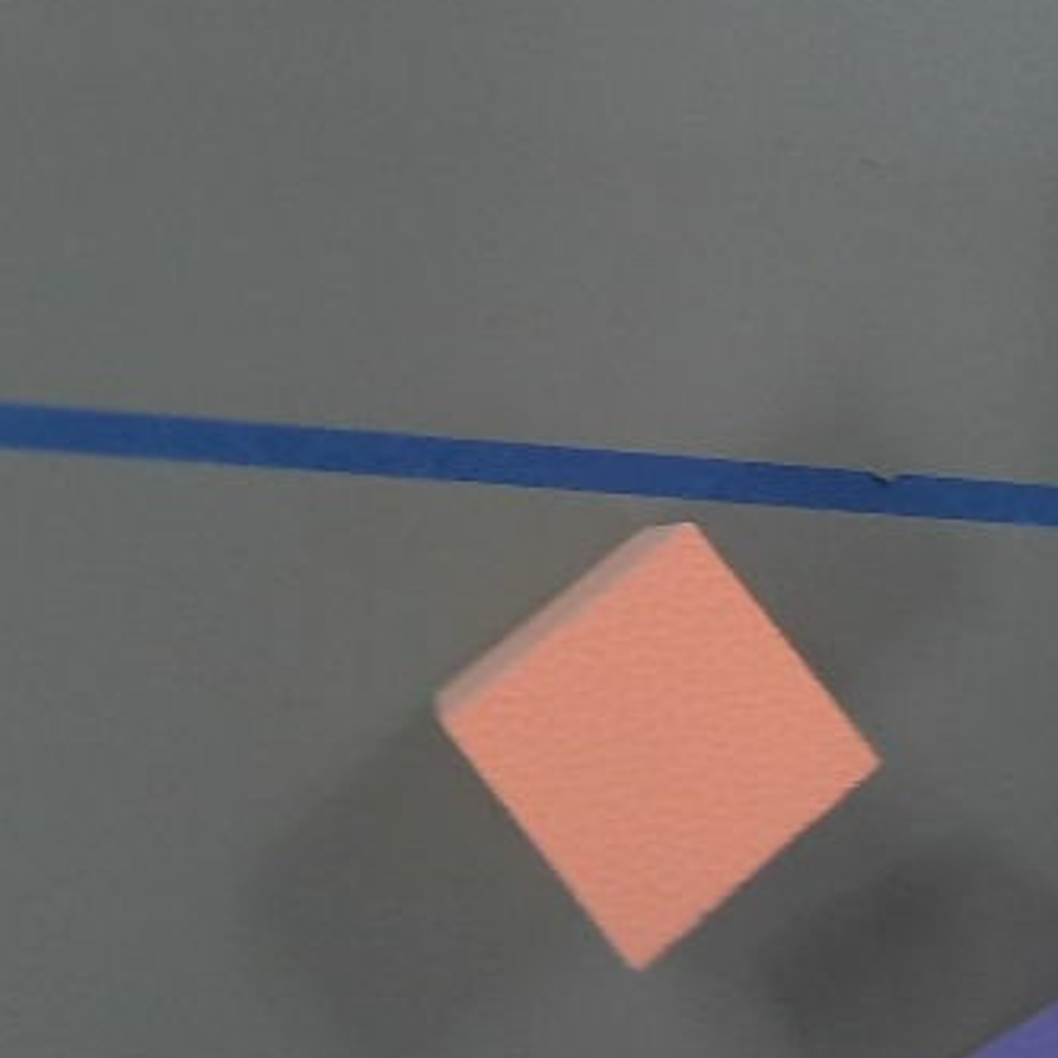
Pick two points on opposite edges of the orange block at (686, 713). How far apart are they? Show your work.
Real size ≈ 5.9 cm
Edge pixels: (531, 836), (781, 639)
Apparent size = √((781 − 531)² + (836 − 639)²) = 318 px
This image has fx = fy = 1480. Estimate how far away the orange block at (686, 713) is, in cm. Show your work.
Distance from the camera = focal length × real size ÷ apparent size = 1480 × 5.9 ÷ 318 = 27.5 cm
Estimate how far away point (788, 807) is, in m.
0.281
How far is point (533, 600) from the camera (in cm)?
33.9
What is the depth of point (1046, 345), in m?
0.361
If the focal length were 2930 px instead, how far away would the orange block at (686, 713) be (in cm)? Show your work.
Distance from the camera = focal length × real size ÷ apparent size = 2930 × 5.9 ÷ 318 = 54.4 cm
